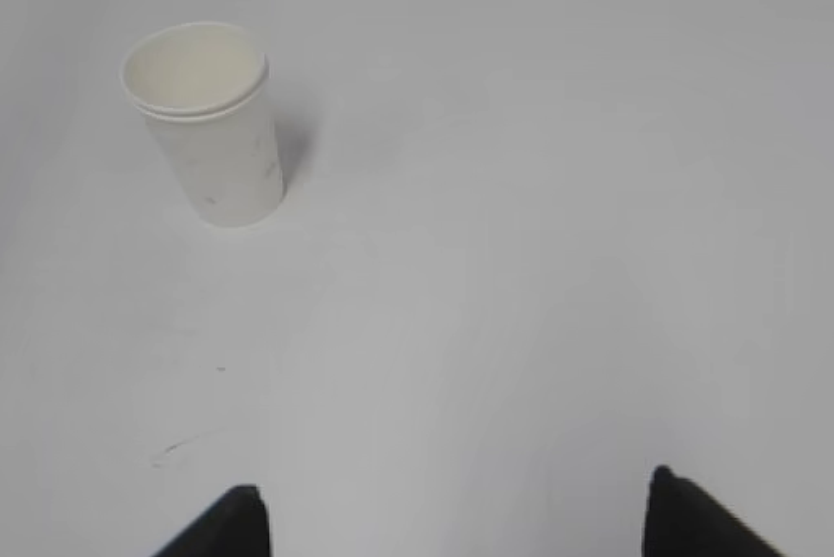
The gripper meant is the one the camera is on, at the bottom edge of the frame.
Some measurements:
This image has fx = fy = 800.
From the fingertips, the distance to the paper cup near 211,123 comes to 330 millimetres.
